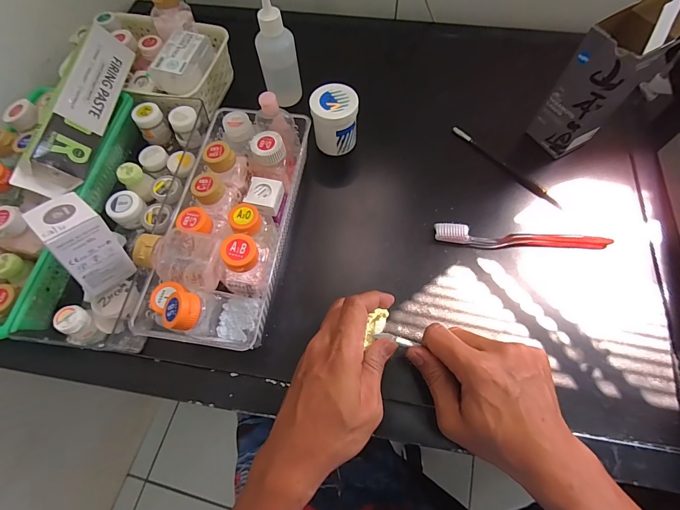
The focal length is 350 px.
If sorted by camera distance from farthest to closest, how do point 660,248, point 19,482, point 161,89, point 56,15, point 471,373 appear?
point 19,482 > point 56,15 > point 161,89 > point 660,248 > point 471,373

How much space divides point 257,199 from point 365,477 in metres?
0.359

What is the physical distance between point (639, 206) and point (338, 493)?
483 millimetres

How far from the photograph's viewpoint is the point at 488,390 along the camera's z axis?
0.867 ft

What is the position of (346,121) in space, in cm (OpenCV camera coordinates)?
(0.8, -15.4, 40.0)

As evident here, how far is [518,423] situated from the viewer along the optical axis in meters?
0.259

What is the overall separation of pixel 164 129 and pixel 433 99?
0.432 meters

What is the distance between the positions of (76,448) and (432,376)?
2.689 ft

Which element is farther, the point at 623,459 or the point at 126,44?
the point at 126,44

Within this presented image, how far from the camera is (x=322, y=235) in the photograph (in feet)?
2.373

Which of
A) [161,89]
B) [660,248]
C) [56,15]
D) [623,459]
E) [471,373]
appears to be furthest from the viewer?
[56,15]

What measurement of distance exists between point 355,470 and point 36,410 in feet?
1.941

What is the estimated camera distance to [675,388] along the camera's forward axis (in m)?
0.324

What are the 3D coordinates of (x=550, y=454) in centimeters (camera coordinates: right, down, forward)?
(15.6, 14.8, 25.8)

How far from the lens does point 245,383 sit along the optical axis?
1.103 ft

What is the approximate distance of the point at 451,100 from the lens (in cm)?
58.6

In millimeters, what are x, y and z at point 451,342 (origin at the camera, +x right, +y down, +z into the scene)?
(92, 72, 288)

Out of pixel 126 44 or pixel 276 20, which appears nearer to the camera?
pixel 276 20

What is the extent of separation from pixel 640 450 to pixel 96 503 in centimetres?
103.6

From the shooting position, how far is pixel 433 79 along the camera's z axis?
59.2 centimetres

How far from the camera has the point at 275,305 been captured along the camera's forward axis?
370mm

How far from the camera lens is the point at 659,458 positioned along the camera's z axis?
298mm
